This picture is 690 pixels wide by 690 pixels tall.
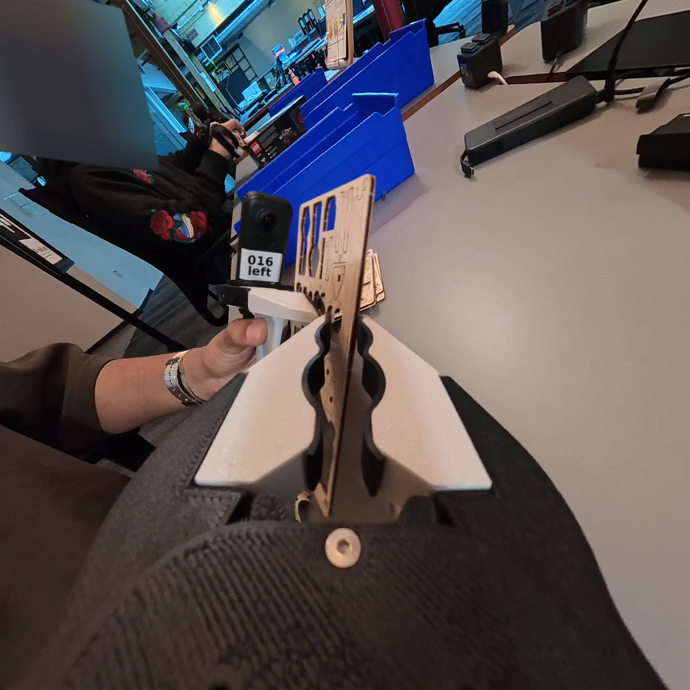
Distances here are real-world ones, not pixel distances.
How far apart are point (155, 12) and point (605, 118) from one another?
698.4cm

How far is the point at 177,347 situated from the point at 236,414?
1.131m

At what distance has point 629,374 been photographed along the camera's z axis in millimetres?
169

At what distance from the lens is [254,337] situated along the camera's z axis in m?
0.208

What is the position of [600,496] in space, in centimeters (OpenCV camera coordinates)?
(12.5, 7.4, 14.6)

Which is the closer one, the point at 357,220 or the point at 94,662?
the point at 94,662

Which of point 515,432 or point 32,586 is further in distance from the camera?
point 32,586

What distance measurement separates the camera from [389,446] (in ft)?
0.237

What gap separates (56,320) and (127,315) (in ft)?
11.414

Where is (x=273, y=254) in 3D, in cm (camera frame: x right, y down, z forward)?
(-7.0, -8.8, 28.8)

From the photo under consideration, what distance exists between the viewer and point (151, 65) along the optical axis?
15.172 ft

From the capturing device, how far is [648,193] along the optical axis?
228mm

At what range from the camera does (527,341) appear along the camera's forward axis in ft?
0.692

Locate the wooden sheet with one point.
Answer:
(338, 253)

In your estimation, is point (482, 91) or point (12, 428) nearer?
point (12, 428)

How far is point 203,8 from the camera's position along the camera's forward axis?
456.4 centimetres

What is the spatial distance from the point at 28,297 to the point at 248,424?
4.379 meters

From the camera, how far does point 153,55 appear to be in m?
3.855
